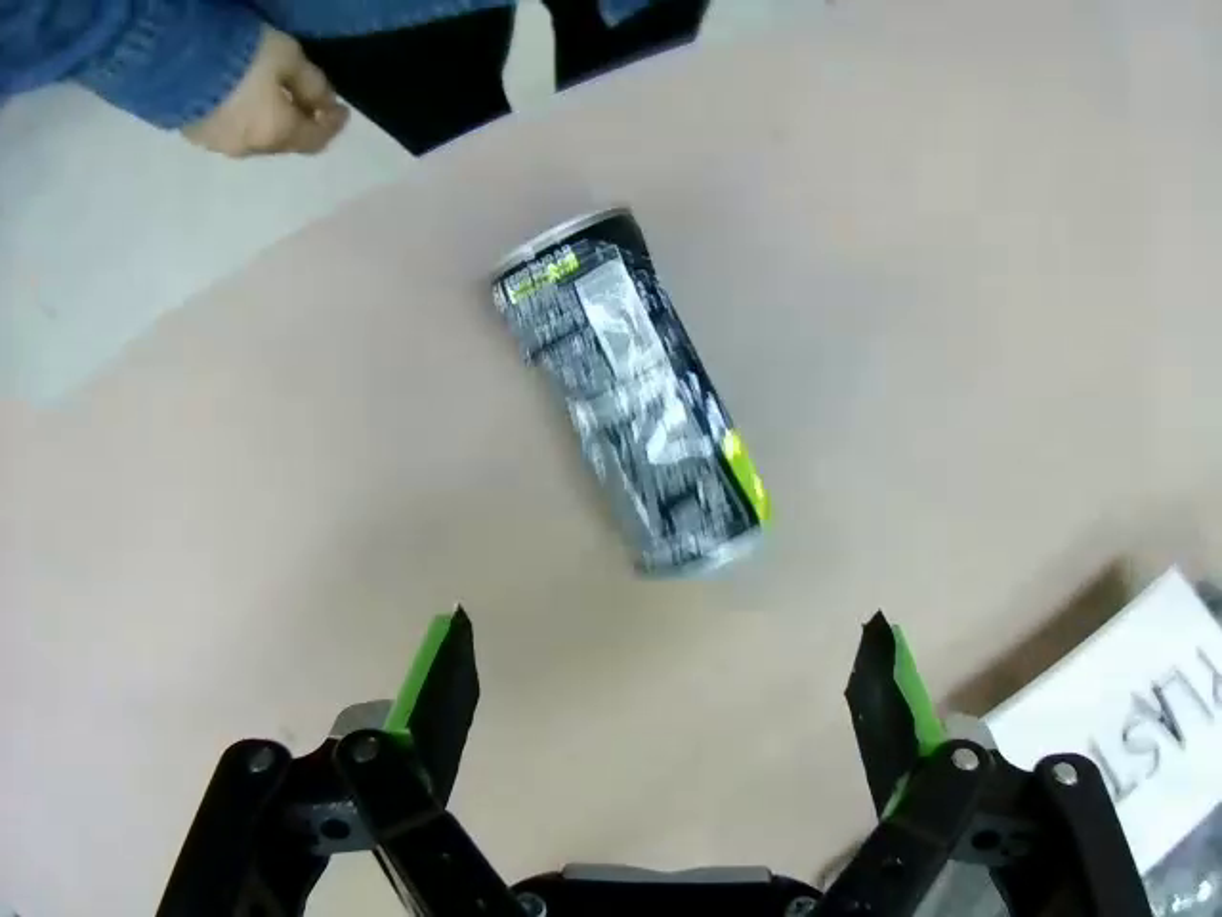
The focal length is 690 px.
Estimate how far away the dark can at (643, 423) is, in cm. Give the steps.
Actual size: about 11.1 cm
Edges: (550, 231), (713, 566)
Size in pixels = sqrt((713 - 550)^2 + (566 - 231)^2) = 373 px
Distance from the camera = focal length * actual size / size in pixels = 690 * 11.1 / 373 = 20.5 cm
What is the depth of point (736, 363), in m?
0.247
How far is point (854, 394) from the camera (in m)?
0.252
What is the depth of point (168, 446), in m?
0.236
